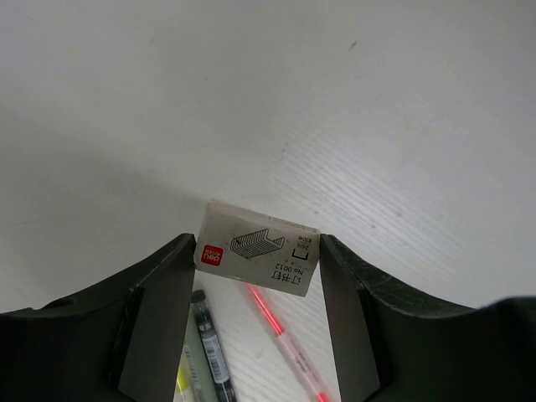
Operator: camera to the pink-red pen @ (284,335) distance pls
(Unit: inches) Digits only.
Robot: 8.3
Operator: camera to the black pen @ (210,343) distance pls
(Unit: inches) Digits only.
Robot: 7.7
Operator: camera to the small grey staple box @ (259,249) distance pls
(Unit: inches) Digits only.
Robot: 5.5
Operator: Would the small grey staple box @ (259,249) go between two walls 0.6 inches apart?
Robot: no
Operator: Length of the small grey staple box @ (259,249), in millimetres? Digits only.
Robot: 52
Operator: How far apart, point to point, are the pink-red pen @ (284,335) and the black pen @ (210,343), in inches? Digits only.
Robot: 1.9
